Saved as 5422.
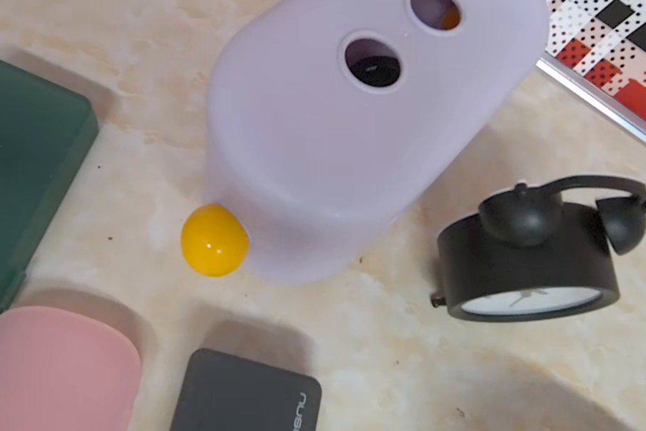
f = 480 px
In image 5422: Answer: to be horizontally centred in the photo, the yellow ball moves right.
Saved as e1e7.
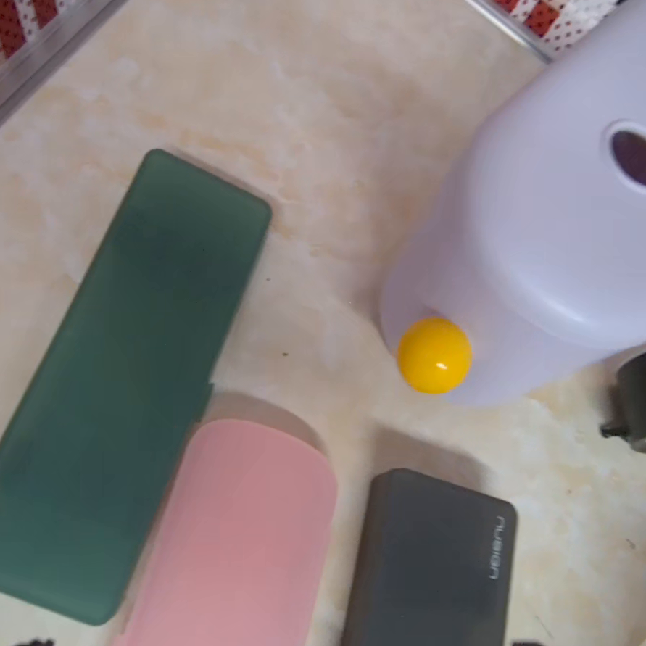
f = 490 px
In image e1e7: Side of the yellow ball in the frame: right.
